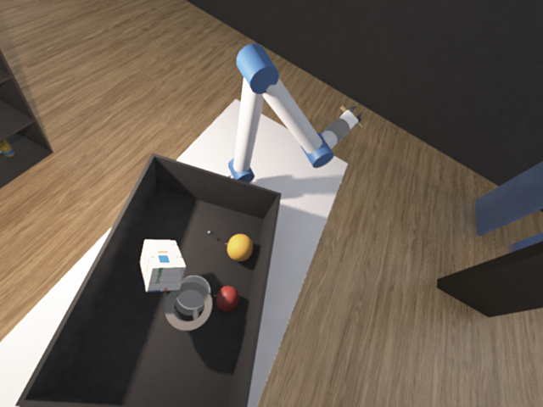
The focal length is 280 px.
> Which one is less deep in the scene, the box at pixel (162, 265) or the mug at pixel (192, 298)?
The box.
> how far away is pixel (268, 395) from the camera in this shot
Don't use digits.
Five feet.
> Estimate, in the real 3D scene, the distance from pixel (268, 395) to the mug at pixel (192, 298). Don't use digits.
Three feet.
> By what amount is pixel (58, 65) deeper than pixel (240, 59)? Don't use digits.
Five feet.
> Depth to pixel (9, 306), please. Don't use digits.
Four feet.
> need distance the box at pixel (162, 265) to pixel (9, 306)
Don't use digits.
Four feet.
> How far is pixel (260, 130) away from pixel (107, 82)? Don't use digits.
Six feet.
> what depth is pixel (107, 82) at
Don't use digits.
Seven feet.
